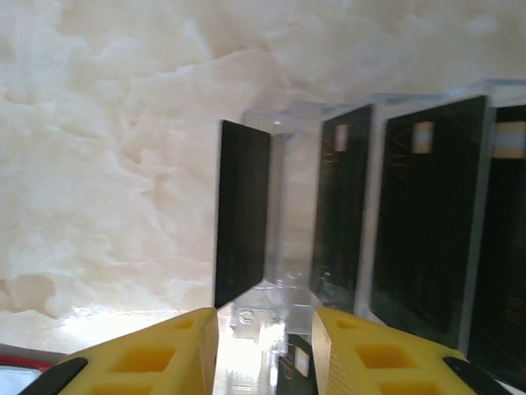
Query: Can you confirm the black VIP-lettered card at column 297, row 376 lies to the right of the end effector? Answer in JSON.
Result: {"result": true}
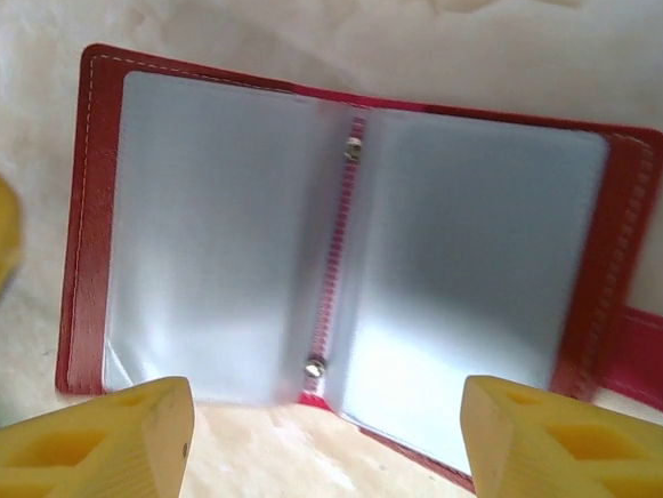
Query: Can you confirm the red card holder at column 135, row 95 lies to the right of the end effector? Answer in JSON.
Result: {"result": false}
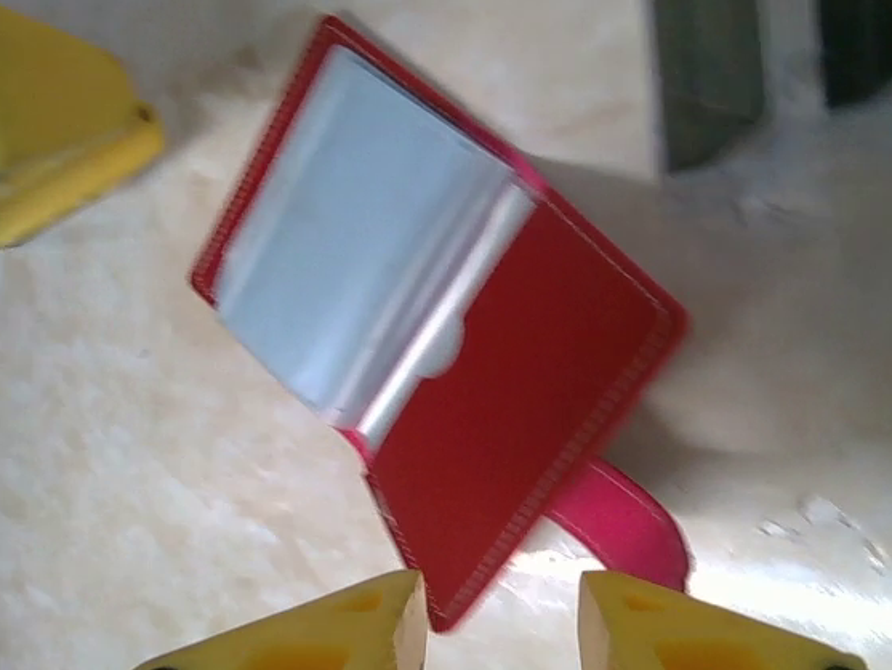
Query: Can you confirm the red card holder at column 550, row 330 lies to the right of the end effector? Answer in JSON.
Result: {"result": true}
